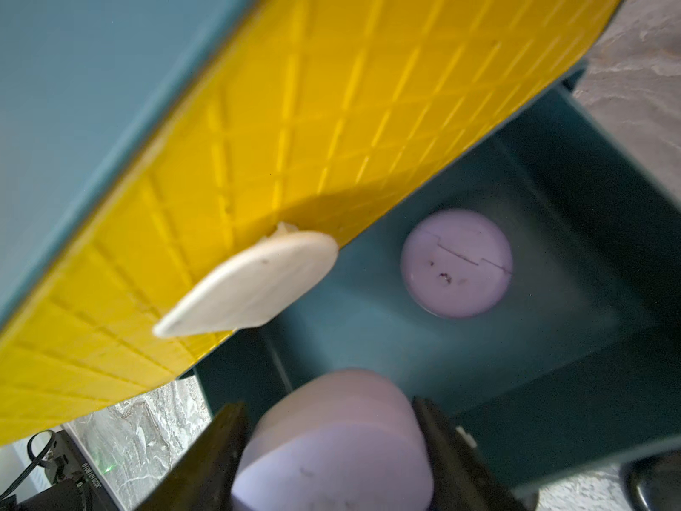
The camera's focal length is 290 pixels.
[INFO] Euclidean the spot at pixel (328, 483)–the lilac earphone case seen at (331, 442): 0.9 centimeters.
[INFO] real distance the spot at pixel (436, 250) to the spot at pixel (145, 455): 43.3 centimeters.
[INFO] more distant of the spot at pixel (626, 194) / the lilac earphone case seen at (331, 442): The spot at pixel (626, 194).
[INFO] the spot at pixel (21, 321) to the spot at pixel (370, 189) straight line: 6.9 centimeters.
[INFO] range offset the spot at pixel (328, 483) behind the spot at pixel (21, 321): 2.2 centimeters.
